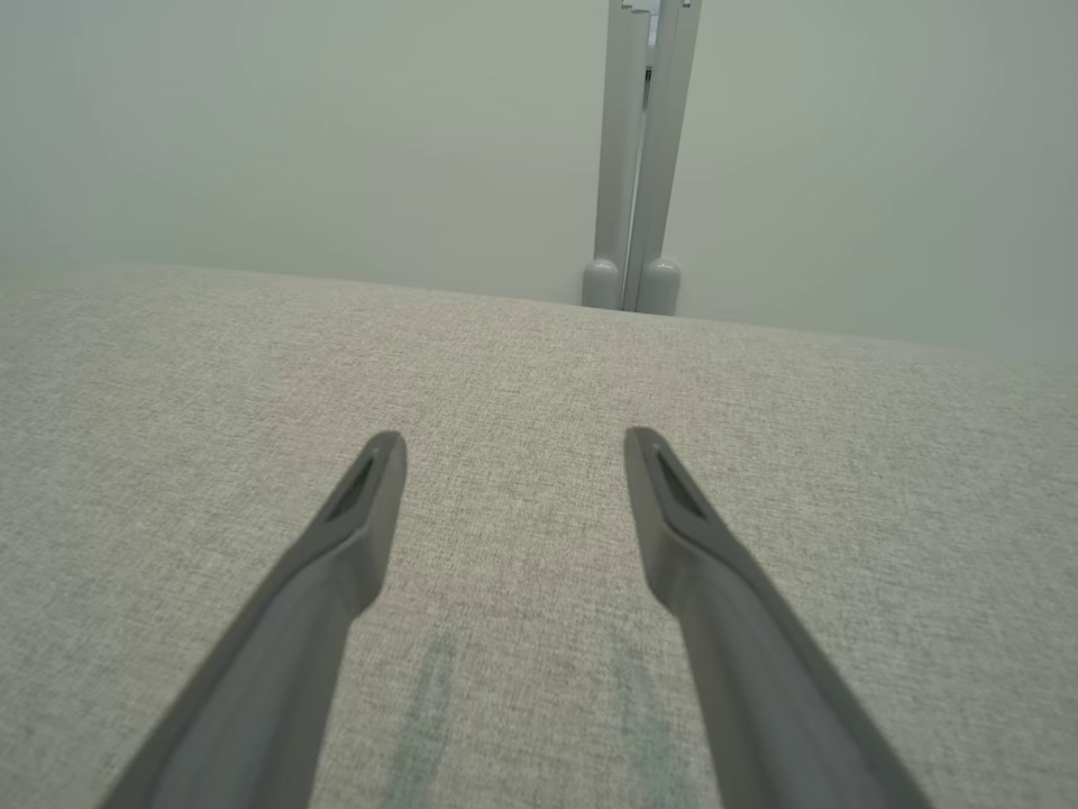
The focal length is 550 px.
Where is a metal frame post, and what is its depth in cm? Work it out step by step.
Location: (624, 167)
Edge pixels: (599, 150), (678, 157)
Apparent span = sqrt((678 - 599)**2 + (157 - 150)**2) = 79 px
Actual span ~ 7.1 cm
Depth = focal length * actual span / apparent span = 550 * 7.1 / 79 = 49.4 cm
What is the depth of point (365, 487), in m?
0.094
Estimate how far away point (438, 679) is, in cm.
13.8
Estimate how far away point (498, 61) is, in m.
0.478
